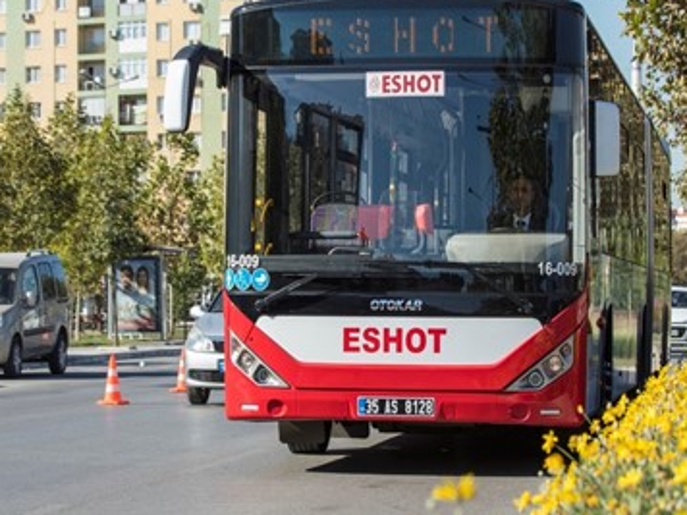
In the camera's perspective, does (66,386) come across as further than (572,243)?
Yes

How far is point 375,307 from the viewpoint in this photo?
13020 millimetres

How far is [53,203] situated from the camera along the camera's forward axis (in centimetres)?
5754

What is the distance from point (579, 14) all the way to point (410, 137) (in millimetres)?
1631

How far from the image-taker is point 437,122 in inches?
516

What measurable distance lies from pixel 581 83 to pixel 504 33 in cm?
67

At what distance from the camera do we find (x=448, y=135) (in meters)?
13.0

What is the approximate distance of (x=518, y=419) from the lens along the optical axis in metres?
12.8

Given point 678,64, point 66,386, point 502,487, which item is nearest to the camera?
point 502,487

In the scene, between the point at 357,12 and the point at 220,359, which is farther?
the point at 220,359

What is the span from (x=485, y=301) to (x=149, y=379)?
19.1 metres

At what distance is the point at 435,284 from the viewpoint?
13.0 metres

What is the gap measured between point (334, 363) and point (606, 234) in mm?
3020

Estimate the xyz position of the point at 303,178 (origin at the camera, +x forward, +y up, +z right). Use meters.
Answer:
(13.12, 0.57, -0.29)

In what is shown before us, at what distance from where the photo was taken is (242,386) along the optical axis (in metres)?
13.3

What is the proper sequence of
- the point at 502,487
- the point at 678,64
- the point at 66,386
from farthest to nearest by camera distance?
1. the point at 66,386
2. the point at 678,64
3. the point at 502,487

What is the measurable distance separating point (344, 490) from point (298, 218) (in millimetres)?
2066

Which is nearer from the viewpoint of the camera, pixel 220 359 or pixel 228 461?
pixel 228 461

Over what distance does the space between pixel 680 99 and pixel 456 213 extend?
1384cm

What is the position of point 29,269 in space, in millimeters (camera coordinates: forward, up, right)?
(33686, -216, -5829)

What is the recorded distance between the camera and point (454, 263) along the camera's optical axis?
42.5 ft

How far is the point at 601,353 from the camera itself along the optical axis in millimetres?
14457

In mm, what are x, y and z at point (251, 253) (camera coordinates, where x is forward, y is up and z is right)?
(13271, 28, -669)
